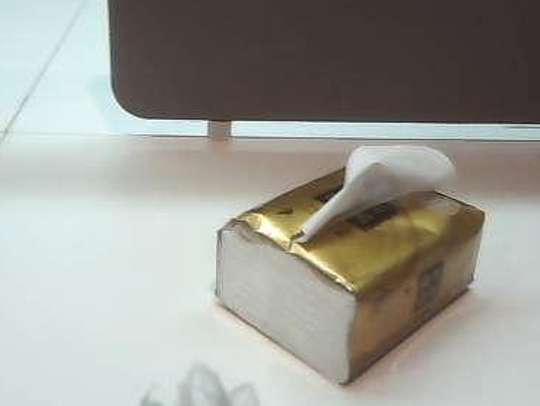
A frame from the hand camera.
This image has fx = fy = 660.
The spot at pixel (x=453, y=94) and the spot at pixel (x=498, y=27): distance, in cm?
=> As the crow flies, the spot at pixel (x=453, y=94) to the spot at pixel (x=498, y=27) is 7.0 centimetres.
Figure out whether the spot at pixel (x=320, y=126) or the spot at pixel (x=340, y=200) is nearer the camera.
=> Of the spot at pixel (x=320, y=126) and the spot at pixel (x=340, y=200), the one nearer the lens is the spot at pixel (x=340, y=200).
What's the camera's distance to the spot at pixel (x=453, y=94), in cm?
=> Judging by eye, the spot at pixel (x=453, y=94) is 63.3 centimetres from the camera.
